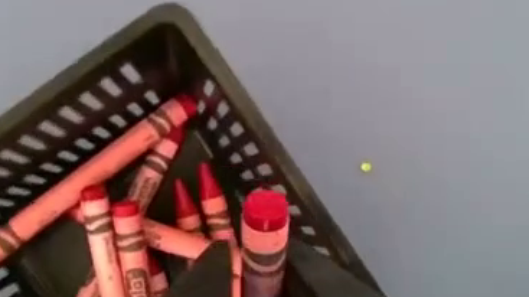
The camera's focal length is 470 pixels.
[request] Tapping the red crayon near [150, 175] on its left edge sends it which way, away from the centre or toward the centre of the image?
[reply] toward the centre
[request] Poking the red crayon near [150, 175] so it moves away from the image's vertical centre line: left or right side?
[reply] right
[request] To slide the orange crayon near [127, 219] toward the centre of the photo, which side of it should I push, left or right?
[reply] left
